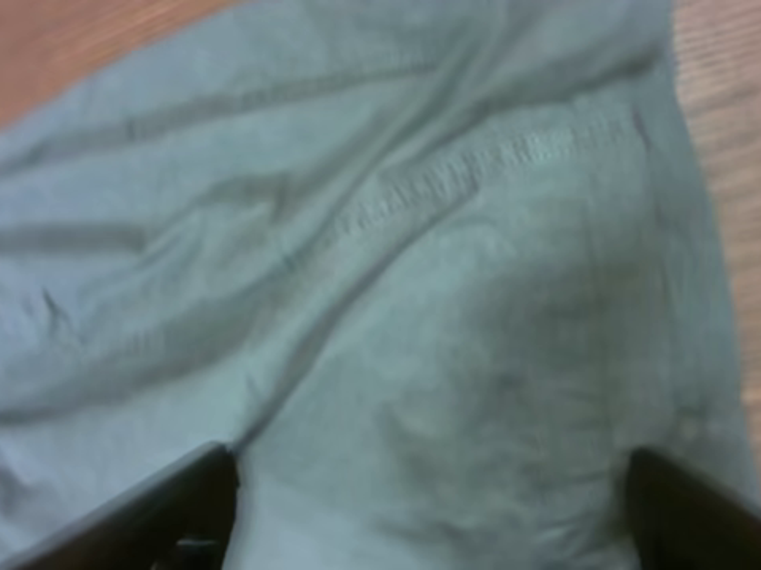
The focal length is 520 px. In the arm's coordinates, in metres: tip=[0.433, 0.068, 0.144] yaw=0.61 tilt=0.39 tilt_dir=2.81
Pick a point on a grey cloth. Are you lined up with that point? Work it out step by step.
Grey cloth: at (335, 244)
Spot straight below the gripper: (509, 323)
Gap right in the image ≈ -0.087 m
Gap up in the image ≈ 0.035 m
Image right, in the arm's axes = (cos(yaw), sin(yaw)) = (cos(0.61), sin(0.61)) = (0.820, 0.573)
Image up, in the arm's axes = (-sin(yaw), cos(yaw)) = (-0.573, 0.820)
Move = gap right × image right + gap up × image up = -0.087 × (0.820, 0.573) + 0.035 × (-0.573, 0.820) = (-0.091, -0.021) m
Target = tip + move = (0.433, 0.068) + (-0.091, -0.021) = (0.342, 0.047) m
Length of the move = √((-0.091)² + (-0.021)²) = 0.093 m
Lined up (within 0.02 m)? 0.093 ≥ 0.02, so no
